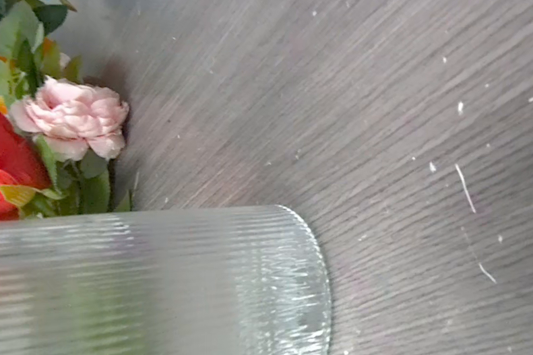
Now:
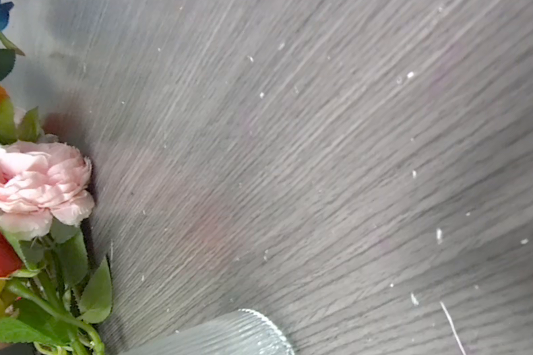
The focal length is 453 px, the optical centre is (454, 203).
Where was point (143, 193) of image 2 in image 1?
[181, 119]
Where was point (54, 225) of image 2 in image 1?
[88, 155]
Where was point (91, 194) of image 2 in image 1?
[123, 134]
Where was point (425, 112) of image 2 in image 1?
[459, 7]
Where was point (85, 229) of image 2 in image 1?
[111, 168]
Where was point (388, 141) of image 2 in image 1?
[425, 35]
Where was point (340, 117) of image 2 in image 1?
[385, 22]
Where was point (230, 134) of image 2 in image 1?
[278, 51]
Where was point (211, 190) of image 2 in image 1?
[253, 103]
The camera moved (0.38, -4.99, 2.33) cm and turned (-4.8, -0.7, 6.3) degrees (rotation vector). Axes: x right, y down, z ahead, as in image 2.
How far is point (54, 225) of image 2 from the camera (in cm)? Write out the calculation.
In image 1: (88, 155)
Lens distortion: small
Corrected for the turn = (88, 155) rotated by (4.8, 0.7, -6.3) degrees = (89, 157)
Disparity in y = 157 - 225 = -68 px
Pixels from centre = 157 - 203 = -46 px
Depth = (focal length × move down - pixels from centre × move ahead) / disparity = (453 × (-4.99) - (-46) × 2.33) / (-68) = (-2260.47 - (-107.18)) / (-68) = -2153.29 / (-68) = 31.7 cm
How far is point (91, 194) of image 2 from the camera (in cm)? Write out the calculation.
In image 1: (123, 134)
Lens distortion: small
Corrected for the turn = (123, 134) rotated by (4.8, 0.7, -6.3) degrees = (120, 132)
Disparity in y = 132 - 194 = -62 px
Pixels from centre = 132 - 203 = -71 px
Depth = (focal length × move down - pixels from centre × move ahead) / disparity = (453 × (-4.99) - (-71) × 2.33) / (-62) = (-2260.47 - (-165.43)) / (-62) = -2095.04 / (-62) = 33.8 cm
